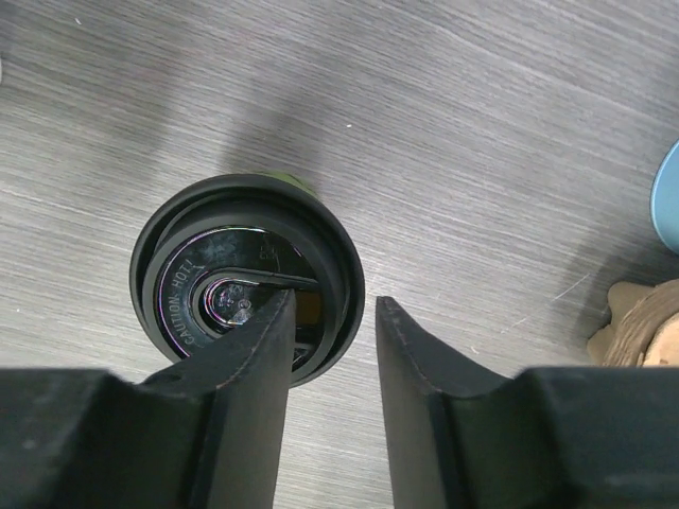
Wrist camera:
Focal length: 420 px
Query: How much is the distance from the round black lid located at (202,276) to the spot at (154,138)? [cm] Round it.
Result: 14cm
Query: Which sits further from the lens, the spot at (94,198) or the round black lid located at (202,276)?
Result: the spot at (94,198)
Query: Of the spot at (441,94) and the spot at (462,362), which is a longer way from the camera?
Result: the spot at (441,94)
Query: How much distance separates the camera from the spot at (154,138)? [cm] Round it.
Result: 24cm
